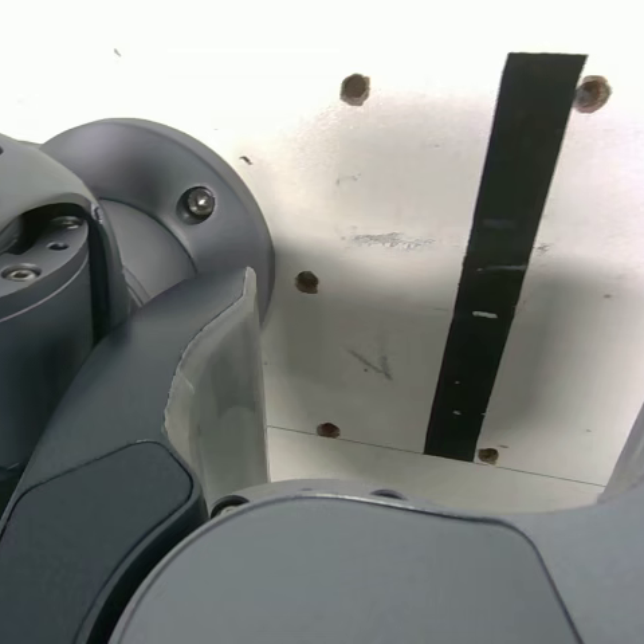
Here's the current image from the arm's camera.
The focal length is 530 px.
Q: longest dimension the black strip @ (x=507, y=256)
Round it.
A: The longest visible dimension of the black strip @ (x=507, y=256) is 15 centimetres.
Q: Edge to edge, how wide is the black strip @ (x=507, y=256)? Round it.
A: The breadth of the black strip @ (x=507, y=256) is about 2 centimetres.
